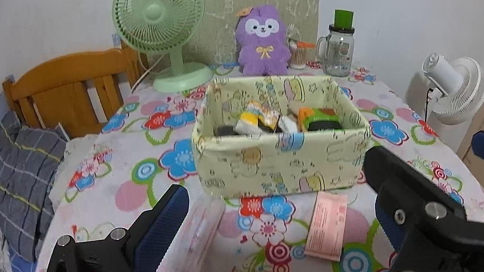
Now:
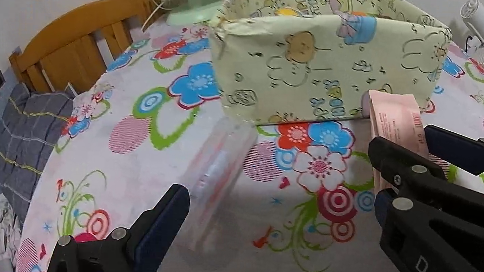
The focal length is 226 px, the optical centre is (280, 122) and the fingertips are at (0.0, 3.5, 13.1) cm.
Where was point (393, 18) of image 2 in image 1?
[330, 116]
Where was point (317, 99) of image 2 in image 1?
[266, 183]
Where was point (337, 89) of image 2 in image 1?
[280, 177]
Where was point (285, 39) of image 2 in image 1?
[241, 151]
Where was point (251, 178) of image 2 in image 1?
[222, 236]
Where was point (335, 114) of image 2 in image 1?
[281, 192]
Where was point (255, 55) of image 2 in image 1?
[222, 160]
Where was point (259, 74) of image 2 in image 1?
[225, 170]
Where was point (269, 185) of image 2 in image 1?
[233, 240]
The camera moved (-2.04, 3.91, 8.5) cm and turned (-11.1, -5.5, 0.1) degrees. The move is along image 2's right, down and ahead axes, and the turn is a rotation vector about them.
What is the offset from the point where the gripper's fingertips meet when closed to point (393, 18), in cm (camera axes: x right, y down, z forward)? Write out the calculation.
Match in image 1: (330, 116)
Lens distortion: too large to triangulate
Estimated depth ≈ 22.0 cm
Right of the camera ≈ 13.2 cm
Down from the camera ≈ -12.1 cm
Offset = (right, down, depth) − fingertips = (13.2, -12.1, 22.0) − (0.0, 3.5, 13.1) = (13.2, -15.6, 8.9) cm
If I closed now, would that point be between the fingertips? no
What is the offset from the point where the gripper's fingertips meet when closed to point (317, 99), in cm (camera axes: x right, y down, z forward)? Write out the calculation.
Match in image 1: (266, 183)
Lens distortion: too large to triangulate
Estimated depth ≈ 17.7 cm
Right of the camera = (x − centre x) × depth / focal length = (317 − 280) × 17.7 / 226 = 2.9 cm
Down from the camera = (y − centre y) × depth / focal length = (99 − 122) × 17.7 / 226 = -1.8 cm
Offset = (right, down, depth) − fingertips = (2.9, -1.8, 17.7) − (0.0, 3.5, 13.1) = (2.9, -5.3, 4.6) cm
If I closed now, would that point be between the fingertips? no
